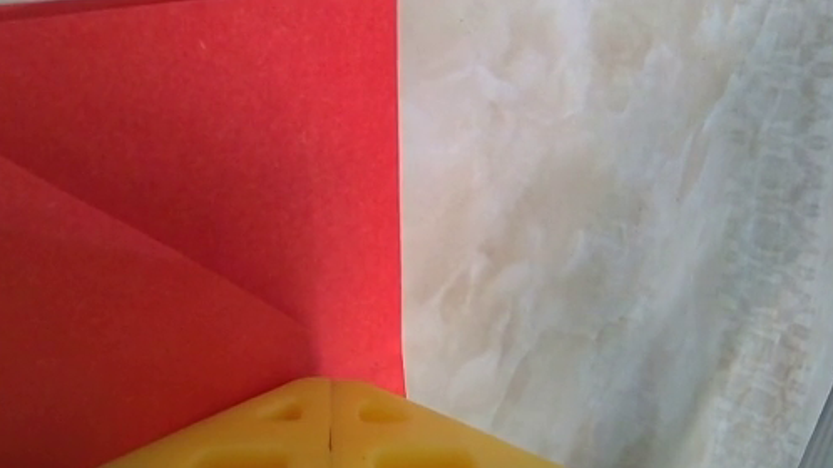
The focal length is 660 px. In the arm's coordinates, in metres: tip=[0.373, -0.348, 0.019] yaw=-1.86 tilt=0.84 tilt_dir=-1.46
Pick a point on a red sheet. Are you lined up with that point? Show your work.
Red sheet: at (19, 167)
Going straight down, the gripper lands at: (315, 404)
Gap right in the picture ≈ -0.040 m
Gap up in the picture ≈ 0.039 m
Picture right, in the arm's axes = (cos(yaw), sin(yaw)) = (cos(-1.86), sin(-1.86)) = (-0.285, -0.958)
Picture up, in the arm's axes = (-sin(yaw), cos(yaw)) = (0.958, -0.285)
Move = gap right * picture right + gap up * picture up = -0.040 * (-0.285, -0.958) + 0.039 * (0.958, -0.285) = (0.049, 0.027) m
Target = tip + move = (0.373, -0.348) + (0.049, 0.027) = (0.422, -0.321) m
Length of the move = sqrt(0.049^2 + 0.027^2) = 0.056 m
Lined up (within 0.02 m)? 0.056 >= 0.02, so no
